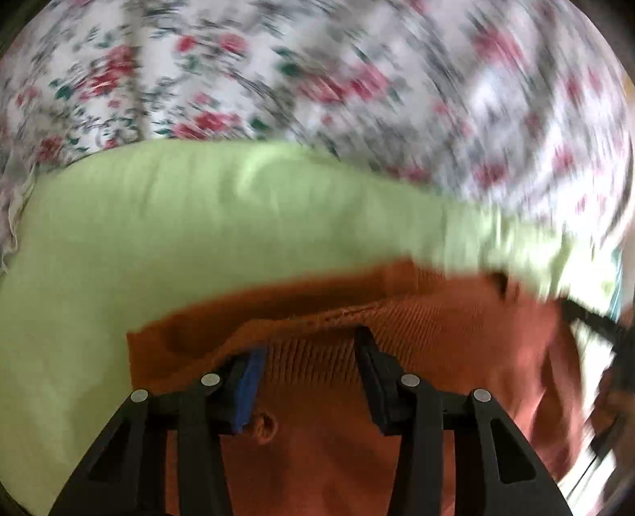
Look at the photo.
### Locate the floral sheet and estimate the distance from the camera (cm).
(234, 77), 11.5cm

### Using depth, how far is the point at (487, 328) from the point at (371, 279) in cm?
Around 11.0cm.

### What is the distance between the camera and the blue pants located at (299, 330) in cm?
No blue pants in view, so I can't say.

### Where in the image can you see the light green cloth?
(133, 239)

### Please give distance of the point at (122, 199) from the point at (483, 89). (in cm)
Around 25.1cm.

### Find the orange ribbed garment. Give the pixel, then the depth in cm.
(457, 352), 14.2cm

